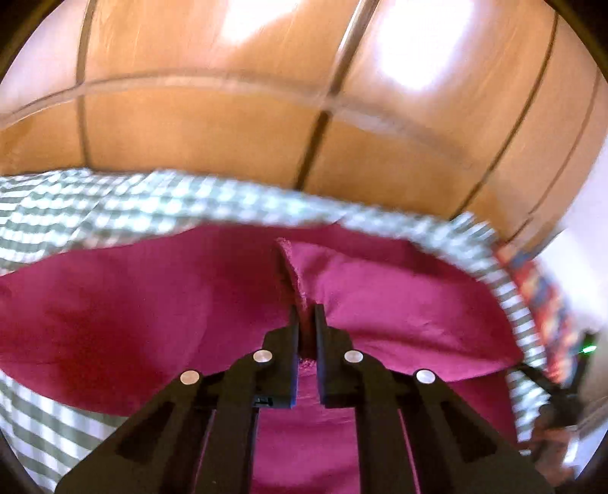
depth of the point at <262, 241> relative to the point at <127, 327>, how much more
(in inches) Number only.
3

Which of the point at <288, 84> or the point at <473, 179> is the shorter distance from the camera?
point at <288, 84>

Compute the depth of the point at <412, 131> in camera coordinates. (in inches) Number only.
13

